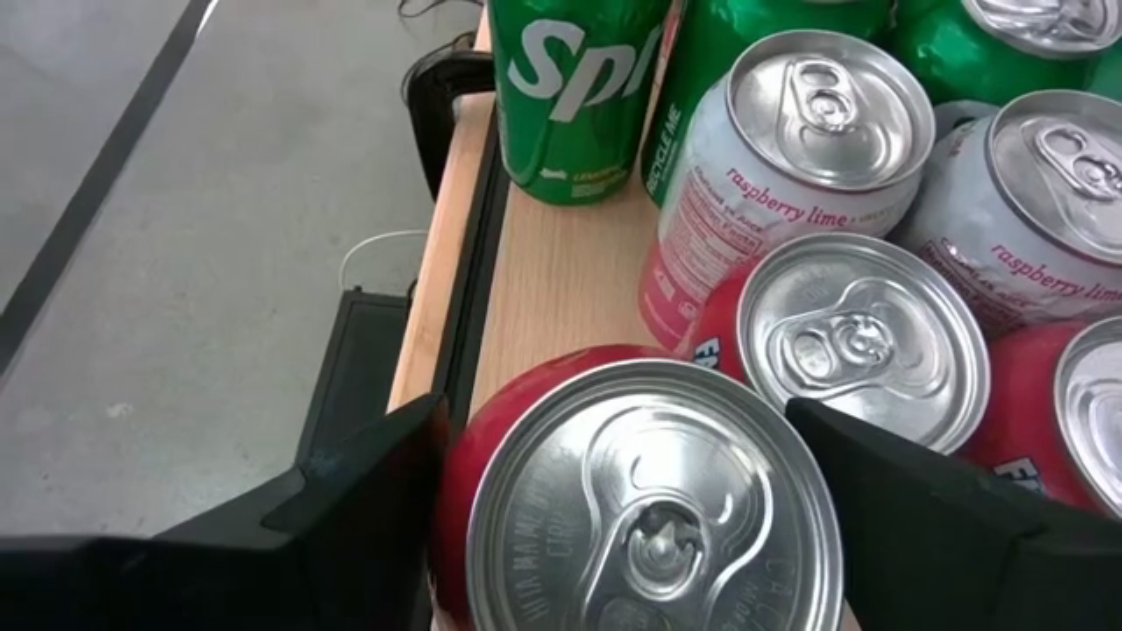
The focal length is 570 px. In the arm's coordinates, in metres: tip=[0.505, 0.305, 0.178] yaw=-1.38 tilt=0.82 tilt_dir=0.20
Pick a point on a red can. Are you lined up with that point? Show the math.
Red can: at (624, 500)
Going straight down, the gripper lands at: (618, 419)
Error right in the picture: about -0.002 m
Error up in the picture: about -0.020 m
Picture right, in the arm's axes = (cos(yaw), sin(yaw)) = (cos(-1.38), sin(-1.38)) = (0.190, -0.982)
Picture up, in the arm's axes = (-sin(yaw), cos(yaw)) = (0.982, 0.190)
Move = error right * picture right + error up * picture up = -0.002 * (0.190, -0.982) + (-0.020) * (0.982, 0.190) = (-0.020, -0.002) m
New position = tip + move = (0.505, 0.305) + (-0.020, -0.002) = (0.485, 0.303) m
Distance to move = sqrt((-0.020)^2 + (-0.002)^2) = 0.02010 m
Lined up (within 0.02 m)? 0.02010 >= 0.02, so no
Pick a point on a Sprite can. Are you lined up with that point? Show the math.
Sprite can: at (570, 88)
Going straight down, the gripper lands at: (618, 419)
Error right in the picture: about -0.009 m
Error up in the picture: about 0.129 m
Picture right, in the arm's axes = (cos(yaw), sin(yaw)) = (cos(-1.38), sin(-1.38)) = (0.190, -0.982)
Picture up, in the arm's axes = (-sin(yaw), cos(yaw)) = (0.982, 0.190)
Move = error right * picture right + error up * picture up = -0.009 * (0.190, -0.982) + 0.129 * (0.982, 0.190) = (0.125, 0.033) m
New position = tip + move = (0.505, 0.305) + (0.125, 0.033) = (0.630, 0.338) m
Distance to move = sqrt(0.125^2 + 0.033^2) = 0.129 m
Lined up (within 0.02 m)? 0.129 >= 0.02, so no
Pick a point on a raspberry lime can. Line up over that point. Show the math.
Raspberry lime can: at (791, 167)
Going straight down, the gripper lands at: (618, 419)
Error right in the picture: about 0.045 m
Error up in the picture: about 0.063 m
Picture right, in the arm's axes = (cos(yaw), sin(yaw)) = (cos(-1.38), sin(-1.38)) = (0.190, -0.982)
Picture up, in the arm's axes = (-sin(yaw), cos(yaw)) = (0.982, 0.190)
Move = error right * picture right + error up * picture up = 0.045 * (0.190, -0.982) + 0.063 * (0.982, 0.190) = (0.070, -0.032) m
New position = tip + move = (0.505, 0.305) + (0.070, -0.032) = (0.575, 0.273) m
Distance to move = sqrt(0.070^2 + (-0.032)^2) = 0.077 m
Lined up already (within 0.02 m)? 0.077 >= 0.02, so no
